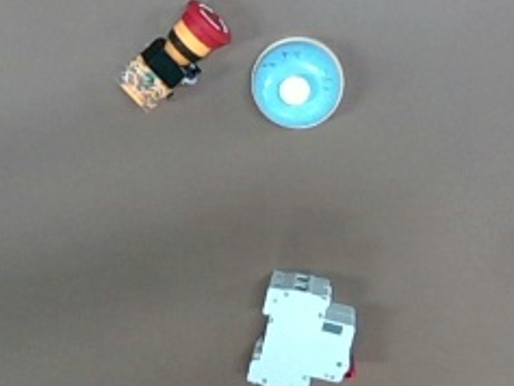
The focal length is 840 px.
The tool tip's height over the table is 435 millimetres.
